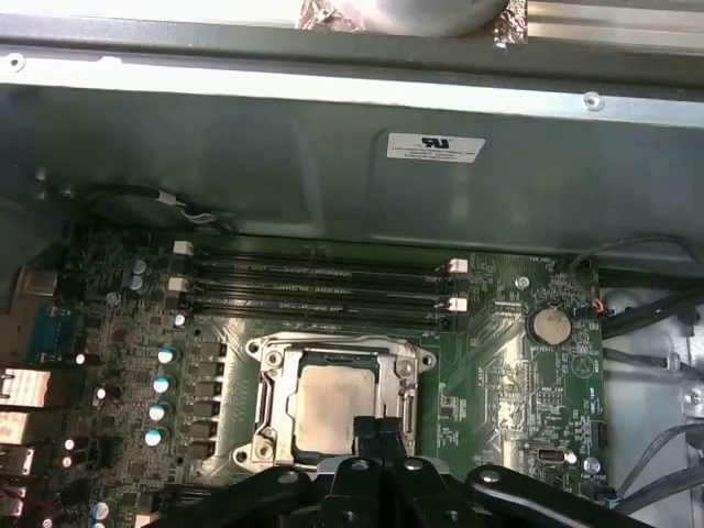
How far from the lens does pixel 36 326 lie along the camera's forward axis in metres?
0.227

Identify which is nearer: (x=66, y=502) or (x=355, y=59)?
(x=355, y=59)

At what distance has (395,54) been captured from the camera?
103 mm

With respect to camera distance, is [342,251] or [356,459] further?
[342,251]

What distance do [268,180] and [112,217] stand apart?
103 mm

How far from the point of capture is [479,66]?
10.3 centimetres

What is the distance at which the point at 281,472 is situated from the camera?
10.9 centimetres

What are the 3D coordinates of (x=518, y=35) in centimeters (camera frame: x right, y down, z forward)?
(11.6, -16.1, 29.8)

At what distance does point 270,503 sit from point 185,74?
10.2 centimetres

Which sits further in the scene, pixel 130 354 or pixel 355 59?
pixel 130 354

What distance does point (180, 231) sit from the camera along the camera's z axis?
0.251m

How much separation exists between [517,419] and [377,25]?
262 mm

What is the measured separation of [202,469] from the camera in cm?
22.3

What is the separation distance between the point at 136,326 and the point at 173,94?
0.170 m

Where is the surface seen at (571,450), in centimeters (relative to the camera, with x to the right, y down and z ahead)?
(11.6, 9.5, 22.5)

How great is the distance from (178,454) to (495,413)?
6.57 inches

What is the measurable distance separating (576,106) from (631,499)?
18.2 cm

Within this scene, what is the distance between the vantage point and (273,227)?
0.783 ft

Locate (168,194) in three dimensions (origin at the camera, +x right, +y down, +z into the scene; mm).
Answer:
(-86, -36, 208)

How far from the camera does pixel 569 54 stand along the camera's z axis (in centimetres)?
10.3

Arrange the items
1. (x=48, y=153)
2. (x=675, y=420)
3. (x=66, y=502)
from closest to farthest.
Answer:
(x=48, y=153)
(x=66, y=502)
(x=675, y=420)

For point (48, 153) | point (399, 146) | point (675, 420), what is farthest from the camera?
point (675, 420)

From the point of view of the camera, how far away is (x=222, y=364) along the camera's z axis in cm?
23.4
